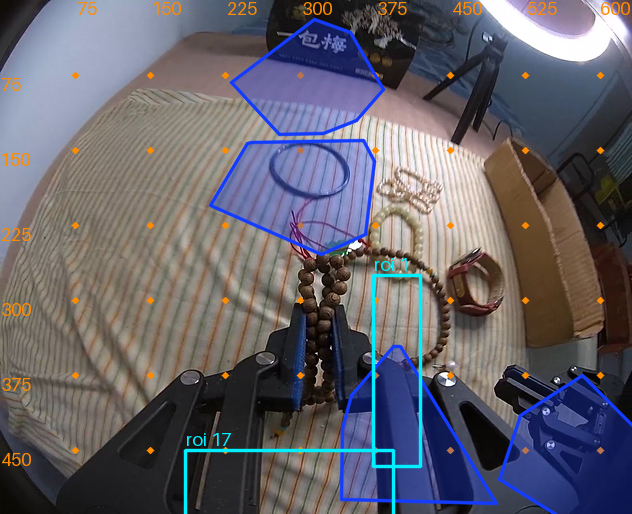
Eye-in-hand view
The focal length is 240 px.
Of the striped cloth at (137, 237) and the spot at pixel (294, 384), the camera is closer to the spot at pixel (294, 384).
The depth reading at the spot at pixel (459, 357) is 154 mm.
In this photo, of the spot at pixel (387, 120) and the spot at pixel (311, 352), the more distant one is the spot at pixel (387, 120).
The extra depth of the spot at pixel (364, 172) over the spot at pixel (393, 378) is 149 mm.
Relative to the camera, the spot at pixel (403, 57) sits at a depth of 275 mm.
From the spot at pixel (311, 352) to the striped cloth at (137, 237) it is 152 mm.
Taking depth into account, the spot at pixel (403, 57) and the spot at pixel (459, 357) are 404 mm apart.
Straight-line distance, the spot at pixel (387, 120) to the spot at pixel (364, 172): 119 mm.
